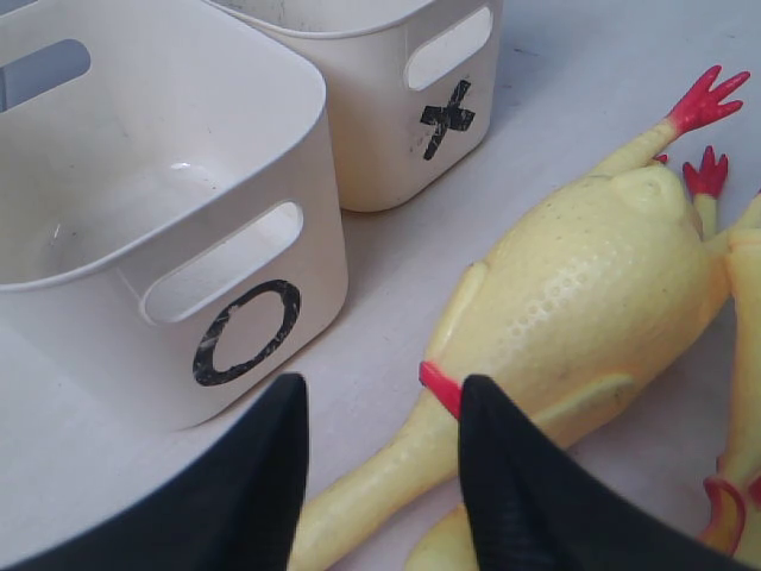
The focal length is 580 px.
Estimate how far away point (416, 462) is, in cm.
23.1
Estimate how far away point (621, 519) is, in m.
0.069
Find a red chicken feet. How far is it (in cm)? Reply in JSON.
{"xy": [698, 110], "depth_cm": 29.8}
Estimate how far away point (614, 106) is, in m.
0.472
